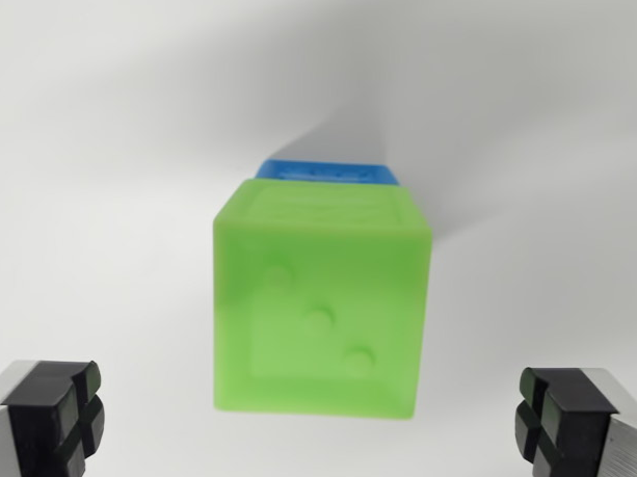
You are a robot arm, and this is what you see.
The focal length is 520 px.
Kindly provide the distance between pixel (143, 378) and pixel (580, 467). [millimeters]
It's about 215mm.

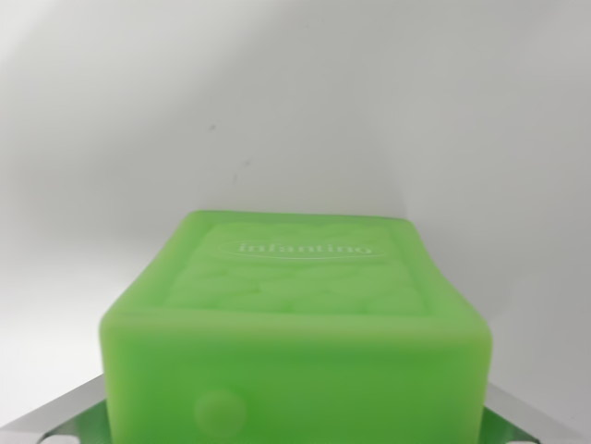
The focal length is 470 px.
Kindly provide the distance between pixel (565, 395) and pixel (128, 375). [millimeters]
It's about 109mm.

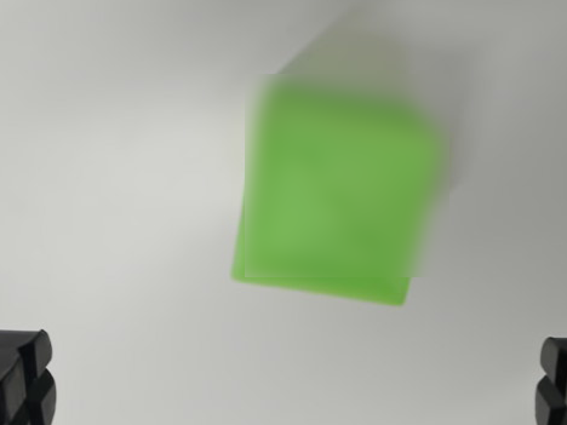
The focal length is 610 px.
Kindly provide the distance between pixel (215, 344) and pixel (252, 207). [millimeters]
It's about 95mm.

